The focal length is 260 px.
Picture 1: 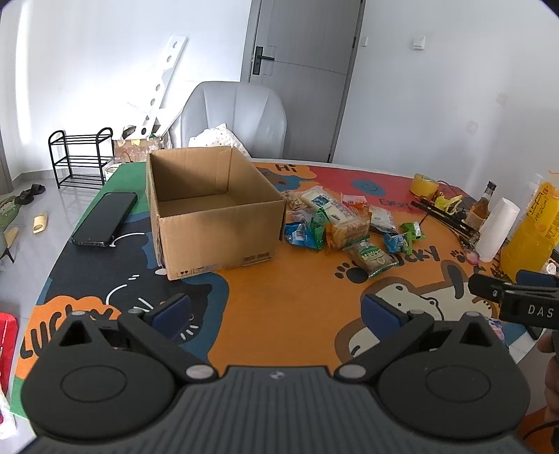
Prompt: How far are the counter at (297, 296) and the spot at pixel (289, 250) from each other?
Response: 8.7 cm

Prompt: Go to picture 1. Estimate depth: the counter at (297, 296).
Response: 32.4 cm

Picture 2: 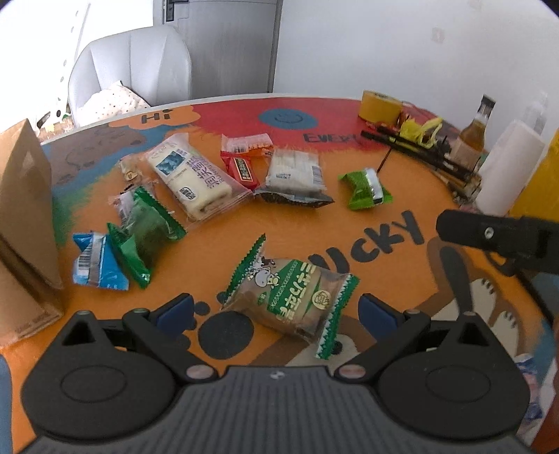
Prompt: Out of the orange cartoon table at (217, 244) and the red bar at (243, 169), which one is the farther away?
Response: the red bar

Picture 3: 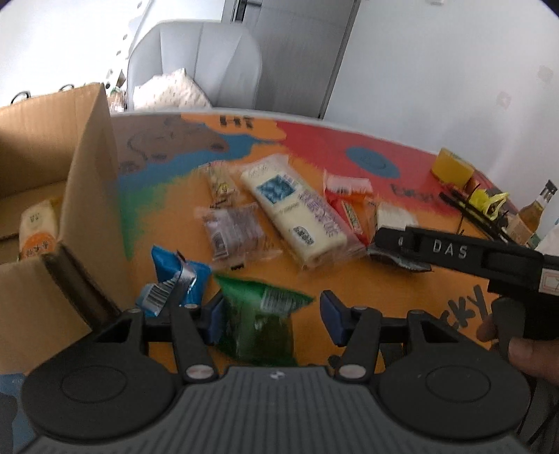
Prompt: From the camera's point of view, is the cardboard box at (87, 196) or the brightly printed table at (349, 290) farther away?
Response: the brightly printed table

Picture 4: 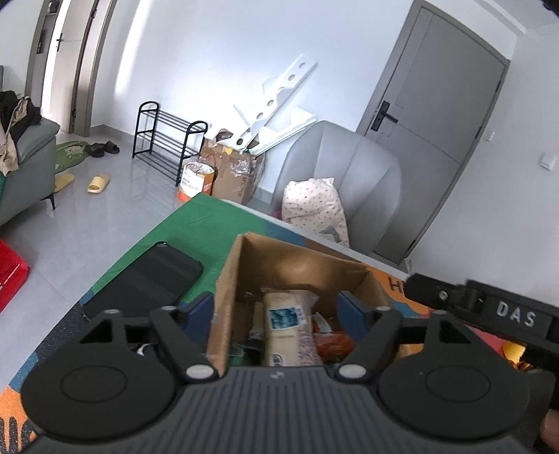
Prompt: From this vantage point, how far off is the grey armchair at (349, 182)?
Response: 98.5 cm

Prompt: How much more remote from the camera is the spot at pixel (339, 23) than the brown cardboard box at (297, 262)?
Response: 102.1 cm

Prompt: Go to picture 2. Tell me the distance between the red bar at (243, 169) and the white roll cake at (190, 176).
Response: 5.3 cm

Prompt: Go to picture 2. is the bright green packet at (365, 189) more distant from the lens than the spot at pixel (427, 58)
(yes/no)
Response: no

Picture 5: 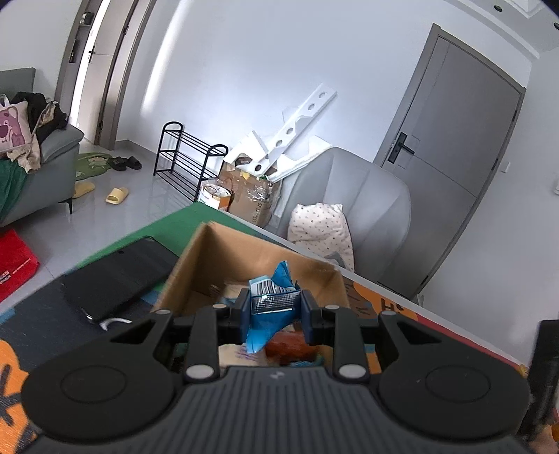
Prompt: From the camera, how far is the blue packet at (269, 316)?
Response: 13.7 cm

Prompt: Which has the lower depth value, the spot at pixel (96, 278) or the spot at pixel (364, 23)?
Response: the spot at pixel (96, 278)

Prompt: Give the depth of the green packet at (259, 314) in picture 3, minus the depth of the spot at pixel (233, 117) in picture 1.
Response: -97.3 cm

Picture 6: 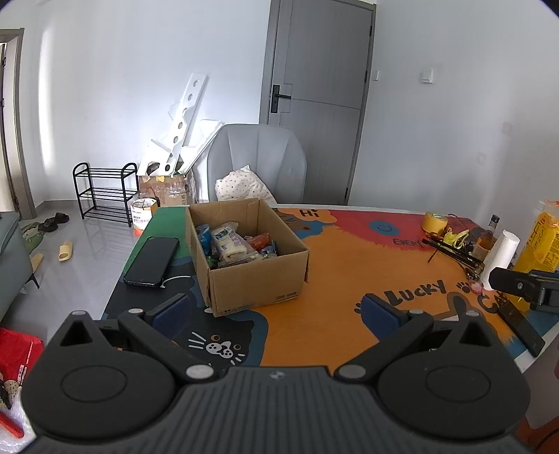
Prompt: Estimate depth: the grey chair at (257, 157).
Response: 123.2 cm

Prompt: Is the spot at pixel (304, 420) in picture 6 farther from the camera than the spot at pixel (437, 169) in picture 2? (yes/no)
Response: no

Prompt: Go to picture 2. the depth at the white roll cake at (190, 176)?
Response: 21.3 cm

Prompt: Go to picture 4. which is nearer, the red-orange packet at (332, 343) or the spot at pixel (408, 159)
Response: the red-orange packet at (332, 343)

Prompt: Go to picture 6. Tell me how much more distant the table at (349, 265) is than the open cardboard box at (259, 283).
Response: 16.1 cm

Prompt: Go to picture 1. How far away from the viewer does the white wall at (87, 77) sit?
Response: 136.6 cm

